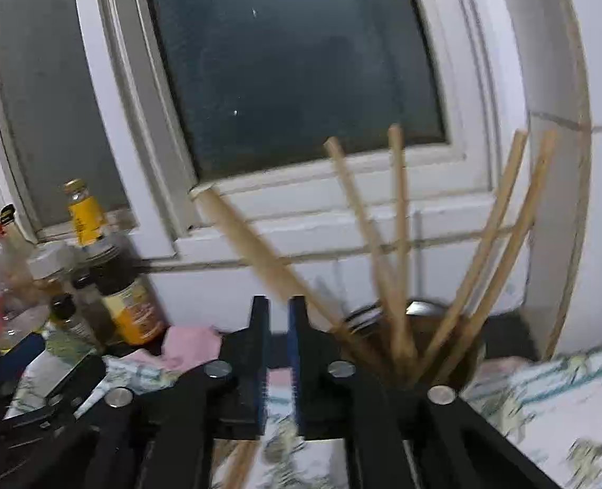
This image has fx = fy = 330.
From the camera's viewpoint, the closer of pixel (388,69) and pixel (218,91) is pixel (388,69).
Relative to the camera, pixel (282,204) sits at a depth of 413 millimeters.
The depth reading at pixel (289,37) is 345 millimeters.
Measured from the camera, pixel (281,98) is 386 millimeters away.
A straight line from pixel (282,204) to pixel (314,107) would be 132 millimeters long.
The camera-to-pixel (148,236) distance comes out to 395 millimeters.
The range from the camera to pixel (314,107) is 385 millimeters.
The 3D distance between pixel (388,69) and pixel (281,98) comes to 142 millimeters.
